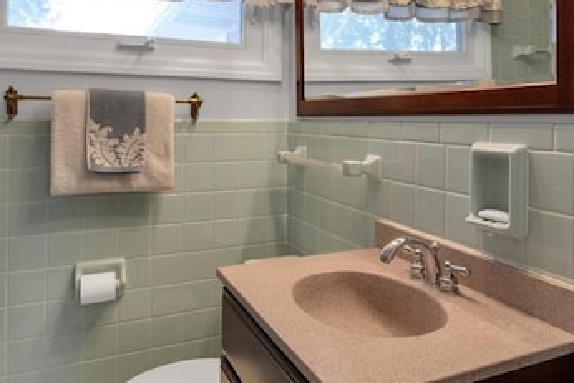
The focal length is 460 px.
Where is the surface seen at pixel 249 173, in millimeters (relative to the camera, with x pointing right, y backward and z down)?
(-149, -1920, -84)

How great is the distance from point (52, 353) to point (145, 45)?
3.73 feet

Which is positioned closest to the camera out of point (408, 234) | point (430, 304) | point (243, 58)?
point (430, 304)

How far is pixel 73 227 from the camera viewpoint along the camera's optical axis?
1.71 meters

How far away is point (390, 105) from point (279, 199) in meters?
0.84

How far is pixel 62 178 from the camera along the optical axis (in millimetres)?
1571

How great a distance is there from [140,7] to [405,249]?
1.30 m

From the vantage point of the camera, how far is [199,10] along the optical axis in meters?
1.77

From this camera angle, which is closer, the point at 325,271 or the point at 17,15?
the point at 325,271

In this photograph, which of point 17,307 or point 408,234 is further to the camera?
point 17,307

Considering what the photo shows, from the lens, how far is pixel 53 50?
159 centimetres

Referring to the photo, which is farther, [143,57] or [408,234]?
[143,57]

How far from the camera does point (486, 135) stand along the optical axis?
0.98 m

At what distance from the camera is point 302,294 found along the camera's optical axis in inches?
45.1

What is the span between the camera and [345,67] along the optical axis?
154 cm

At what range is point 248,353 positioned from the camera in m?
1.05

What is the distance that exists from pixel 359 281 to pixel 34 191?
116cm

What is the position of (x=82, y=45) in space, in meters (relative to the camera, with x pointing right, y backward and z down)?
(-0.73, -1.63, -0.52)

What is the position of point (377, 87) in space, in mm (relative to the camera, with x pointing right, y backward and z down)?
(278, -1374, -322)

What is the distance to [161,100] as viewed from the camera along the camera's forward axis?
1665 mm

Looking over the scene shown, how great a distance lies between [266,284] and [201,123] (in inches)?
35.5

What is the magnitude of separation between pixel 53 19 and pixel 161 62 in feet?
1.27

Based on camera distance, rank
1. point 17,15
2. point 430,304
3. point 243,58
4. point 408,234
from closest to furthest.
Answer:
1. point 430,304
2. point 408,234
3. point 17,15
4. point 243,58
